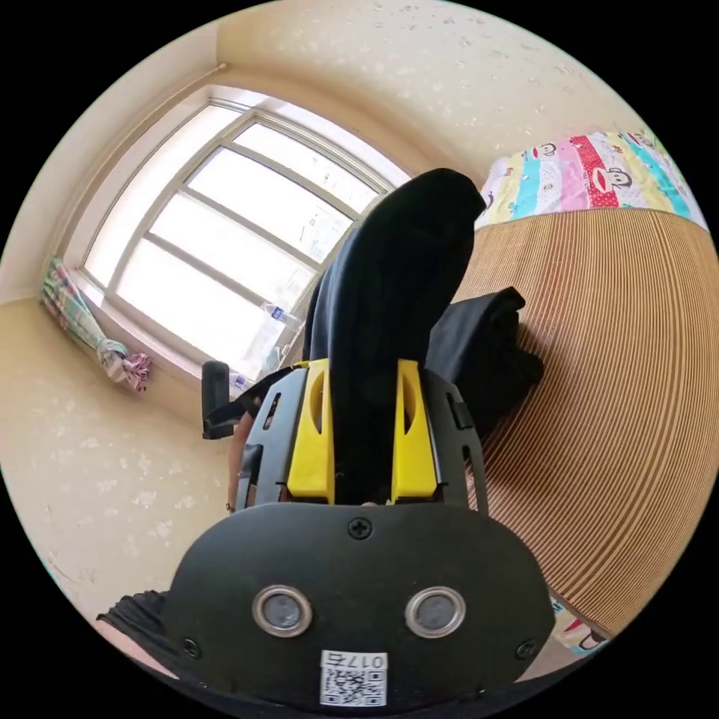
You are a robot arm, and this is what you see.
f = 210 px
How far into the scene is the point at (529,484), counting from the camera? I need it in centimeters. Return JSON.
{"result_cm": 21.6}

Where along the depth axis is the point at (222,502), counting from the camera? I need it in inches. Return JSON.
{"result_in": 30.9}

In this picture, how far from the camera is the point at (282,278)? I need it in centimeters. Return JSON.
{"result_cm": 113.3}

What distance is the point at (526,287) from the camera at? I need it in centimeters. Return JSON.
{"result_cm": 36.3}

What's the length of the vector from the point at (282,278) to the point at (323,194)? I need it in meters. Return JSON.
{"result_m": 0.606}

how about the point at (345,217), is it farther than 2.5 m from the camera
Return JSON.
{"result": false}

